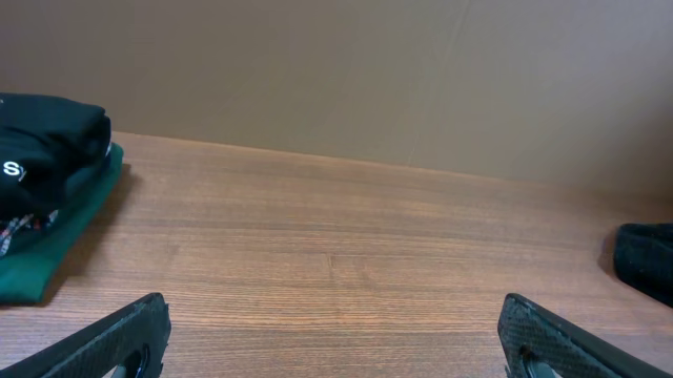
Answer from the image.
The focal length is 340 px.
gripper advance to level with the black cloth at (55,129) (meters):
0.26
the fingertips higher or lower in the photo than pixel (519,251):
lower
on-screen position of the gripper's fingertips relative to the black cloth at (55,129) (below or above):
below
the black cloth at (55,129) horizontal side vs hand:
left
